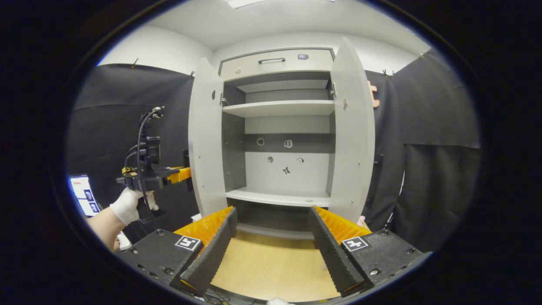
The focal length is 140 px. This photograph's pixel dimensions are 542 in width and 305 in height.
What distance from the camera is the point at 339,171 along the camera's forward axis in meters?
0.427

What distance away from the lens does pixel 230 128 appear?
69.2 centimetres

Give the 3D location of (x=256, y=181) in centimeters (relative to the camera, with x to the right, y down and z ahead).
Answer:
(-10.3, 22.8, 94.6)

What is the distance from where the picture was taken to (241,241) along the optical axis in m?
0.695

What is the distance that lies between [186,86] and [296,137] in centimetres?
109.2

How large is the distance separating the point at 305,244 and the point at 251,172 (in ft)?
2.132

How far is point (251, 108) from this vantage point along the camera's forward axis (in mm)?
571

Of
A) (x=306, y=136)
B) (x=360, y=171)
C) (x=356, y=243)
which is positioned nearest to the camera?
(x=356, y=243)

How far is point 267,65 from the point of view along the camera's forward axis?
1.642 ft

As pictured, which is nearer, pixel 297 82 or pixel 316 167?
pixel 297 82

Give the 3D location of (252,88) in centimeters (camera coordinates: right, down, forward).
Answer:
(-11.0, -42.3, 73.4)

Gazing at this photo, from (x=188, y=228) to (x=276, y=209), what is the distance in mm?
870

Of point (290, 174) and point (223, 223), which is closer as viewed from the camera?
point (223, 223)

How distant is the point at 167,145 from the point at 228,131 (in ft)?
2.172

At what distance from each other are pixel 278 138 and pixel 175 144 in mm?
826

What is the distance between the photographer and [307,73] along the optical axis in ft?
1.593

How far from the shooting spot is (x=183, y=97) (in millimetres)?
956

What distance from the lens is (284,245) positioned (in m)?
0.654

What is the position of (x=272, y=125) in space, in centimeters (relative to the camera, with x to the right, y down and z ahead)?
(0.8, -19.3, 85.6)

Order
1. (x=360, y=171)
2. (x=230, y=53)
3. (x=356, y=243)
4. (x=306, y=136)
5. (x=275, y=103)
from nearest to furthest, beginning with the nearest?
(x=356, y=243) < (x=360, y=171) < (x=275, y=103) < (x=306, y=136) < (x=230, y=53)

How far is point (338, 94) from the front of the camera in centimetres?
39.9

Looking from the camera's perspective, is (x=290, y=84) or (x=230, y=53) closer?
(x=290, y=84)

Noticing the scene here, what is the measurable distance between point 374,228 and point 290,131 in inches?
54.16
